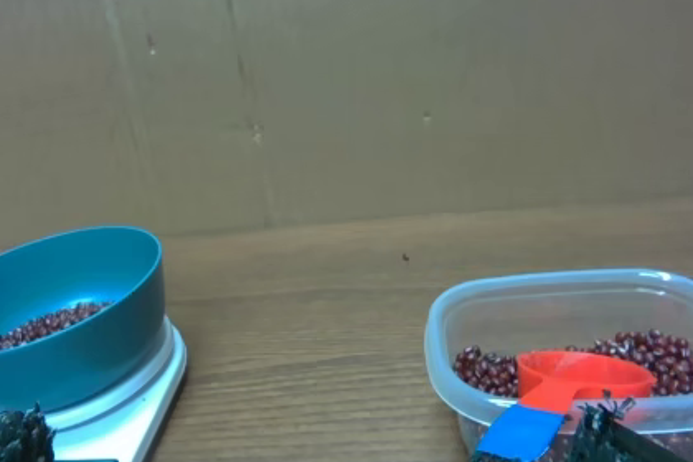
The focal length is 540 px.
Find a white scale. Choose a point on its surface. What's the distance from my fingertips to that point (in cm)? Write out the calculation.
Where the fingertips would meet: pixel (311, 440), depth ≈ 9.5 cm
White scale: pixel (106, 428), depth ≈ 34.2 cm
Ahead = object depth - fingertip depth = 34.2 - 9.5 = 24.7 cm
Right of the fingertips ≈ -13.2 cm
Down from the fingertips ≈ 8.4 cm
Straight-line distance = sqrt(ahead^2 + right^2 + down^2) = sqrt(24.7^2 + (-13.2)^2 + 8.4^2) = 29.2 cm
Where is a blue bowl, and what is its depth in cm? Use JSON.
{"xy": [98, 263], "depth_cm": 44.0}
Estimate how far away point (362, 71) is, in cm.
56.2
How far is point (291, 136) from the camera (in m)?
0.603
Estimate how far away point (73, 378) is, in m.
0.320
